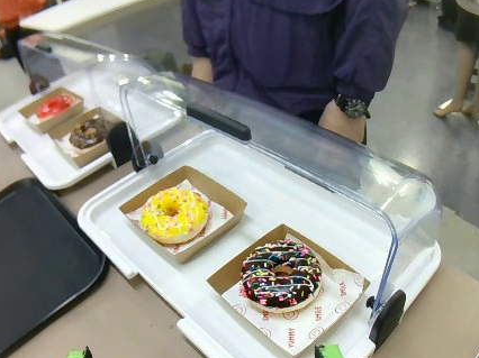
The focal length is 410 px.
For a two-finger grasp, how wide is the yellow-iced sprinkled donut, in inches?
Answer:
3.6 inches.
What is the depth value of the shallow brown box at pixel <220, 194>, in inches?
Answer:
23.2 inches.
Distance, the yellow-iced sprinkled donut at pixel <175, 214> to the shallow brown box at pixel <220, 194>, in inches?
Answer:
3.0 inches.
